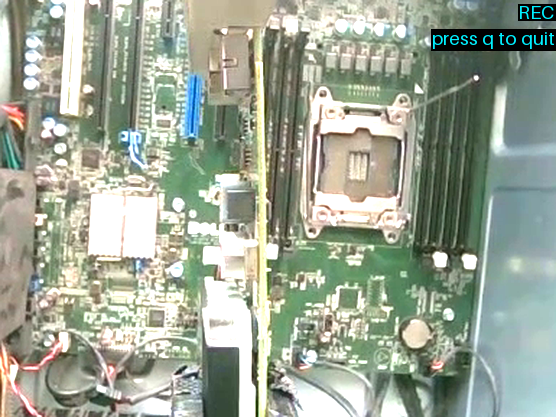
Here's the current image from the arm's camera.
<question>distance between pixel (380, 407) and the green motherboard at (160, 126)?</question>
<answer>25.9 cm</answer>
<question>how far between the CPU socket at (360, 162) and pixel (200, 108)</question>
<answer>11.5 cm</answer>
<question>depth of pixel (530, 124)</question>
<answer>37.7 cm</answer>
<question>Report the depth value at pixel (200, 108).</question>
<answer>38.1 cm</answer>
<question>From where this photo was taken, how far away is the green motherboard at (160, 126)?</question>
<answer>37.9 cm</answer>
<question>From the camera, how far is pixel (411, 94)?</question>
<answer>40.6 cm</answer>
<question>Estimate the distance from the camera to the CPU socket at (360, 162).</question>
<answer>40.0 cm</answer>
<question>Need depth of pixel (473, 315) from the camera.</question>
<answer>42.0 cm</answer>
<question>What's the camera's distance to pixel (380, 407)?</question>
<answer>42.9 cm</answer>
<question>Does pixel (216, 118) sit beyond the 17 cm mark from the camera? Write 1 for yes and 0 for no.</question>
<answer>1</answer>
